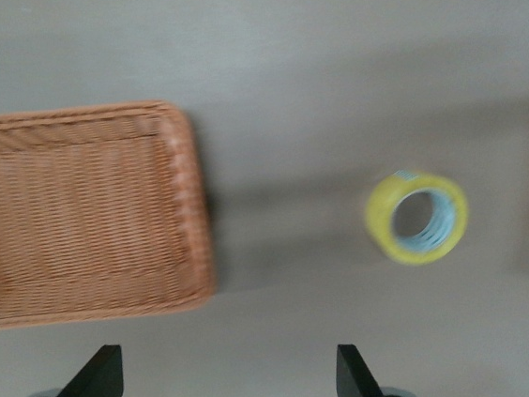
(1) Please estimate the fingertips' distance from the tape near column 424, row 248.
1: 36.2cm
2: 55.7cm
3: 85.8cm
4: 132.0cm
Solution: 1
